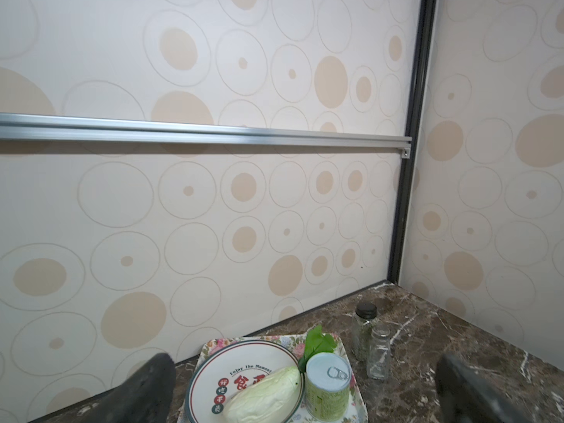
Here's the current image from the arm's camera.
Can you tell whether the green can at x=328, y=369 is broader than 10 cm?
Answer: no
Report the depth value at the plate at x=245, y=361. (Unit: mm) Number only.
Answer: 510
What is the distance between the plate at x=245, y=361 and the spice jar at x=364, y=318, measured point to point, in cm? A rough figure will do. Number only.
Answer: 25
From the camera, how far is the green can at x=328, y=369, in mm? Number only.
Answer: 435
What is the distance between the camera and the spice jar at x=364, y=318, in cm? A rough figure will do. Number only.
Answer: 52
